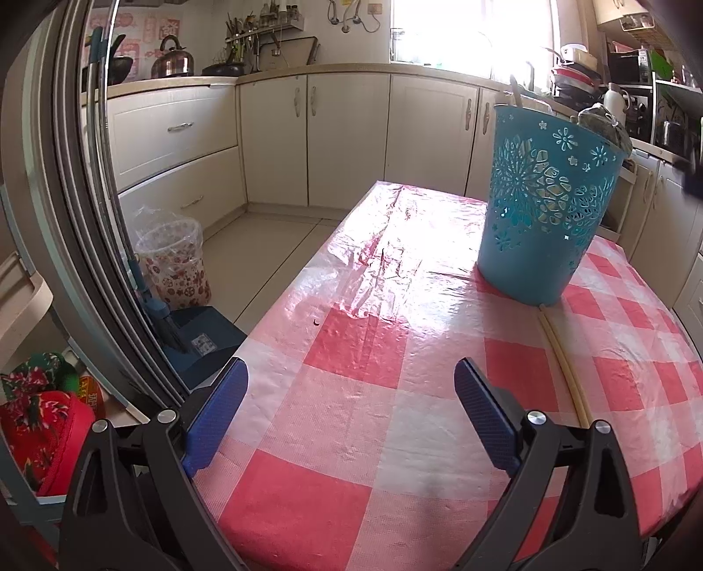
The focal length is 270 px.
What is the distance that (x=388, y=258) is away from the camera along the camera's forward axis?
0.817ft

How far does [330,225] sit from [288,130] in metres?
0.52

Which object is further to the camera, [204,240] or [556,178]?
[204,240]

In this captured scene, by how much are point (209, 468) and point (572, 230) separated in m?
0.27

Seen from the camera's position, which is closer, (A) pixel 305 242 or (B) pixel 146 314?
(B) pixel 146 314

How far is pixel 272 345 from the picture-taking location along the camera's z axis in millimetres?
155

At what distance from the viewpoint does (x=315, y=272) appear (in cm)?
22.3

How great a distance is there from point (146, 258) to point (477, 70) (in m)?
1.89

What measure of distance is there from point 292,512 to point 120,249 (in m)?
0.59

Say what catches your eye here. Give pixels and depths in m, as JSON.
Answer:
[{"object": "teal openwork basket", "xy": [545, 207], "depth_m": 0.156}, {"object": "dustpan", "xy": [198, 338], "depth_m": 0.693}, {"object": "red-and-white checked tablecloth", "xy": [352, 439], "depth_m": 0.114}, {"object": "lined bin", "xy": [174, 264], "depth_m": 0.656}]

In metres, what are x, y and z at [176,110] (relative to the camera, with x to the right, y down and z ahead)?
(-0.674, -0.684, 0.723)

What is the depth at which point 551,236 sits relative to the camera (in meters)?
0.16

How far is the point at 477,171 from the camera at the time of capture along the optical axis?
1.01 meters

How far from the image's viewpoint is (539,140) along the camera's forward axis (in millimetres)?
135

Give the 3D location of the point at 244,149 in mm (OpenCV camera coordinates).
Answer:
(-549, -709, 1210)

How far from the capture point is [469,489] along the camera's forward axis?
0.293 ft

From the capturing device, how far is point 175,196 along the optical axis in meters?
0.88

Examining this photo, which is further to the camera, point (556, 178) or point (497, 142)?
point (497, 142)
